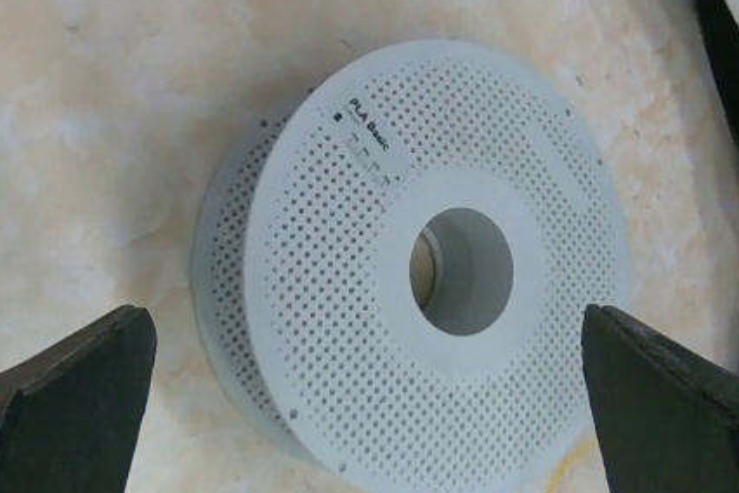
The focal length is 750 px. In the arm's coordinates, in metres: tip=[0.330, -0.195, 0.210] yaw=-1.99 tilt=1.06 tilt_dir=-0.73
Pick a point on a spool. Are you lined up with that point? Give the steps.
Spool: at (382, 290)
Spot straight below the gripper: (146, 315)
Error right in the image ≈ 0.078 m
Error up in the image ≈ 0.011 m
Image right, in the arm's axes = (cos(yaw), sin(yaw)) = (cos(-1.99), sin(-1.99)) = (-0.407, -0.913)
Image up, in the arm's axes = (-sin(yaw), cos(yaw)) = (0.913, -0.407)
Move = error right × image right + error up × image up = 0.078 × (-0.407, -0.913) + 0.011 × (0.913, -0.407) = (-0.022, -0.076) m
Target = tip + move = (0.330, -0.195) + (-0.022, -0.076) = (0.308, -0.271) m
Distance to move = √((-0.022)² + (-0.076)²) = 0.079 m
Lined up (within 0.02 m)? 0.079 ≥ 0.02, so no
